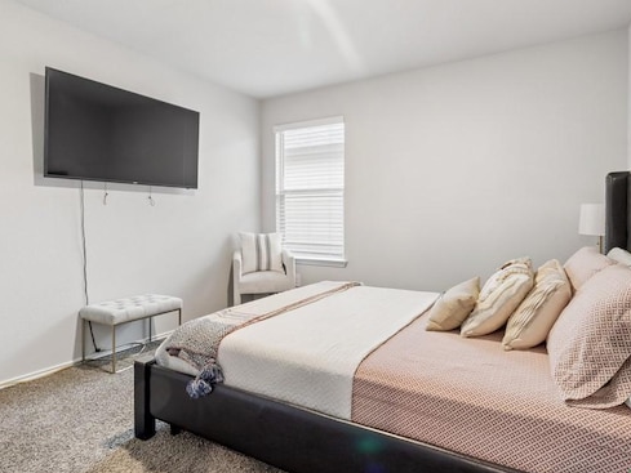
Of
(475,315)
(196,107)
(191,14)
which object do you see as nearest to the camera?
(475,315)

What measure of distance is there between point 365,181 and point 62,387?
3066mm

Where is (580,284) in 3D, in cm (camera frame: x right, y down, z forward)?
(118, 21, 171)

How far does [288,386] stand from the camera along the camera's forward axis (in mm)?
1581

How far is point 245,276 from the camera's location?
405cm

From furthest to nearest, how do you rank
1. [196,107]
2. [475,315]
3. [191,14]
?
[196,107] → [191,14] → [475,315]

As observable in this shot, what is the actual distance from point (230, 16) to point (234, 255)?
224 cm

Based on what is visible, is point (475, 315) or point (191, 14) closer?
point (475, 315)

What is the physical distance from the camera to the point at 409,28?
9.58 ft

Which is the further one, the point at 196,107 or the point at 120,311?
the point at 196,107

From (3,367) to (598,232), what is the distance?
13.4ft

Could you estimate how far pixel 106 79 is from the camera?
319 cm

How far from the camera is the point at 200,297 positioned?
4.12 m

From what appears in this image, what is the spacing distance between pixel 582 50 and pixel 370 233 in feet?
7.85

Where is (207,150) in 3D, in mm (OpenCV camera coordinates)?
(-1132, -911, 4096)

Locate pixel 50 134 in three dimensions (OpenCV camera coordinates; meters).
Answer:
(-1.82, -0.71, 2.73)

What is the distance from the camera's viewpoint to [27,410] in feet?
7.63

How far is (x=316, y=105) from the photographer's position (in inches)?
172

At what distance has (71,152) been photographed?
2856 millimetres

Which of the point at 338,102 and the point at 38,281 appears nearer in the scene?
the point at 38,281

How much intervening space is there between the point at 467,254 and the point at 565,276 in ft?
5.99

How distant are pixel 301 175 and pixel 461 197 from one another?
1.88 meters

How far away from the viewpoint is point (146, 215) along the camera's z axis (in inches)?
139
